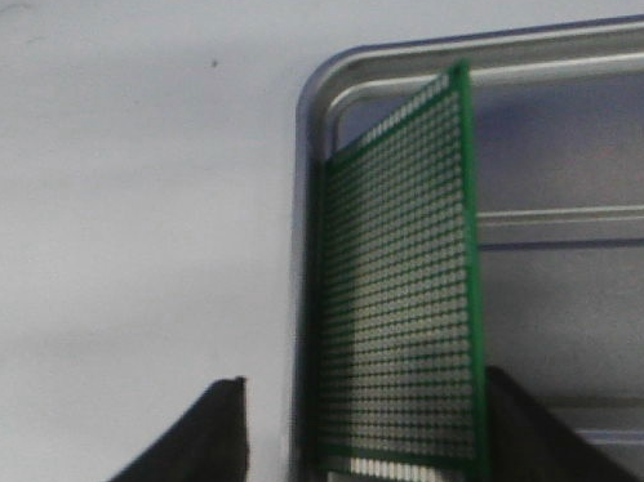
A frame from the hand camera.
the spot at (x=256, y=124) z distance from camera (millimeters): 187
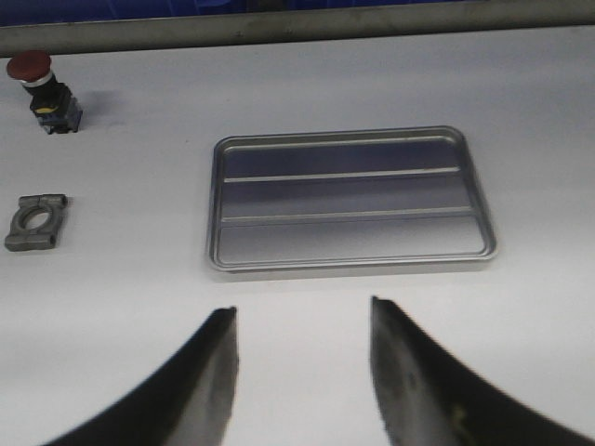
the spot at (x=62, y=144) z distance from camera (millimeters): 458
